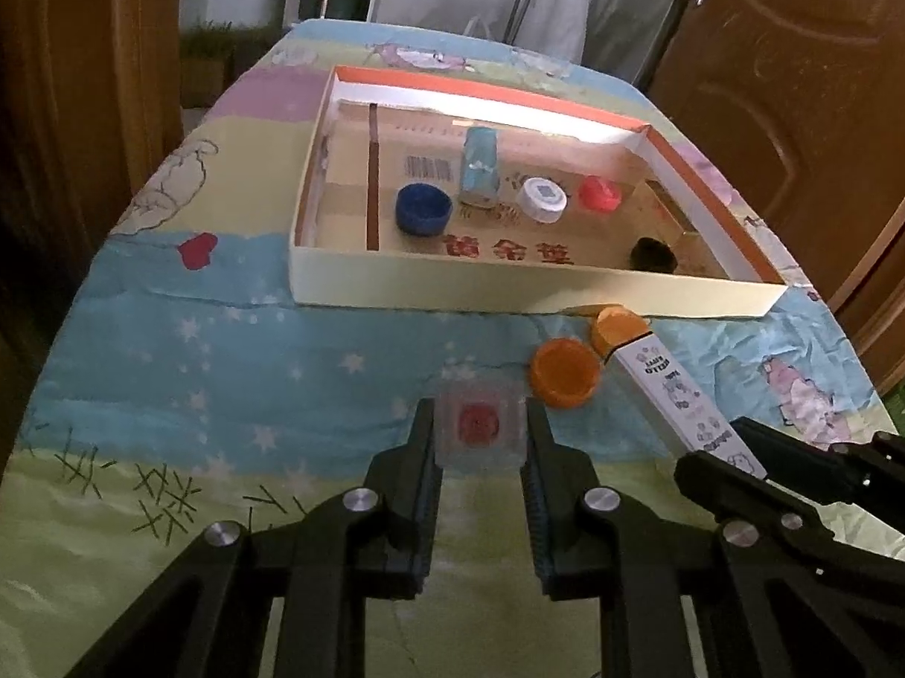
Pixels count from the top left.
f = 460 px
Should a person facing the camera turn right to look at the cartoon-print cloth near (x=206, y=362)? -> yes
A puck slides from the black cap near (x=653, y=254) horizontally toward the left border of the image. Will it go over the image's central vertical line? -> yes
